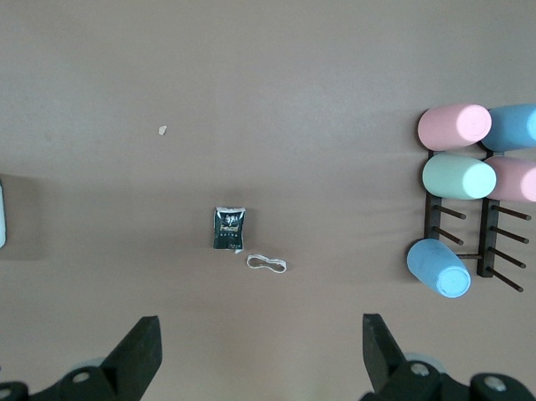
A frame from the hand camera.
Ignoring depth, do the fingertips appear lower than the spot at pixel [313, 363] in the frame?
no
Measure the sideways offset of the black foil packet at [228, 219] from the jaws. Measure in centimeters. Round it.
8 centimetres to the left
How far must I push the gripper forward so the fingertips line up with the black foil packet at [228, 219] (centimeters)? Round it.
roughly 44 centimetres
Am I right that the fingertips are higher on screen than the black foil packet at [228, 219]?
no
